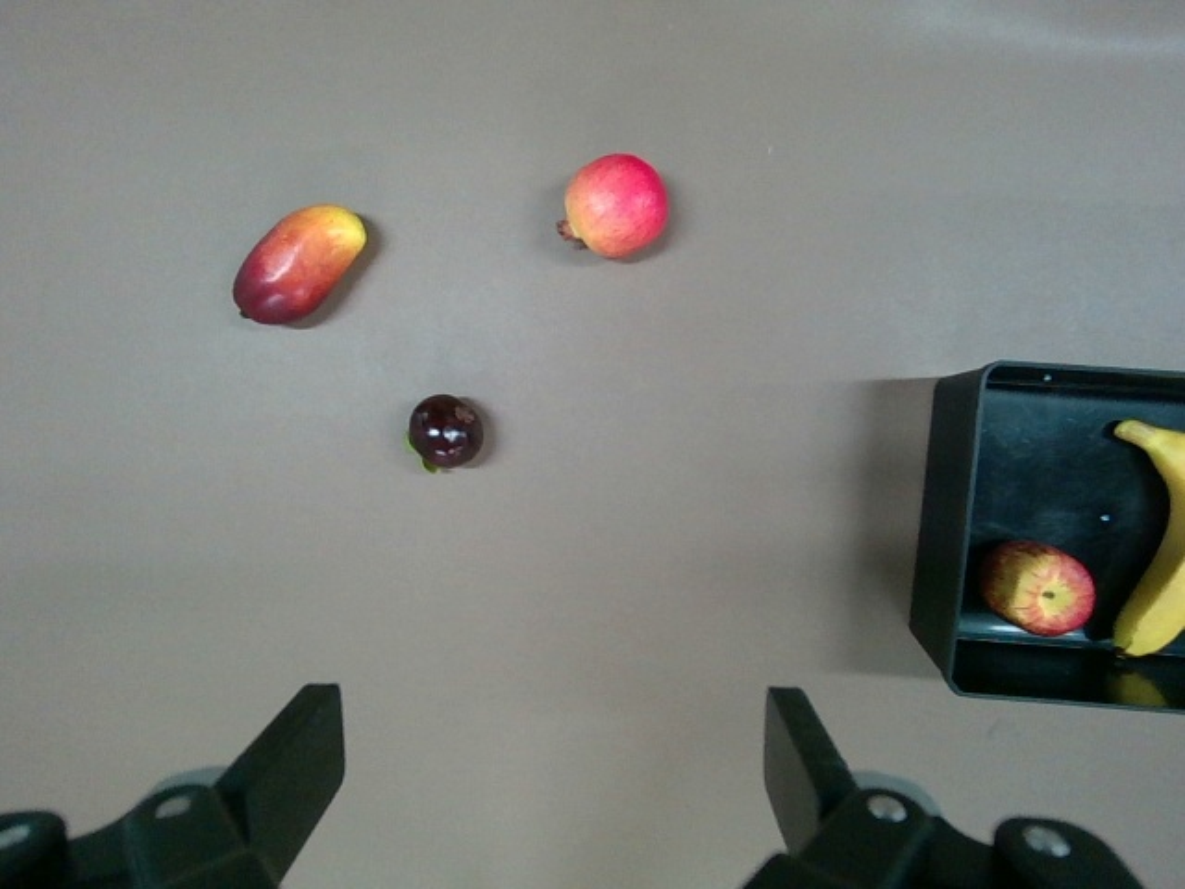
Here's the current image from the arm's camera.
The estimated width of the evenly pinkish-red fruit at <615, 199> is 7.7 cm.
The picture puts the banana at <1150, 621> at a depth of 56.9 cm.
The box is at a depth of 59.5 cm.
